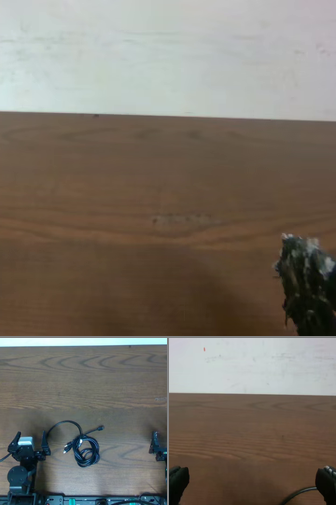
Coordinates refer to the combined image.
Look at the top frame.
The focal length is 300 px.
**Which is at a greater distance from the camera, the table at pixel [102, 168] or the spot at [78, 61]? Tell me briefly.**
The spot at [78, 61] is further.

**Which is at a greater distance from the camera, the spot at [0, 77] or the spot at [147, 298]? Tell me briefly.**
The spot at [0, 77] is further.

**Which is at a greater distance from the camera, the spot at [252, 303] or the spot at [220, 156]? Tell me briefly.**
The spot at [220, 156] is further.

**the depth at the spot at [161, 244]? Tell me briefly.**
I'd say 32.7 cm.

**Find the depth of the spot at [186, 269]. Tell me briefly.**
About 30.3 cm.

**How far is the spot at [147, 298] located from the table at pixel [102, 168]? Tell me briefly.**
roughly 21.7 cm

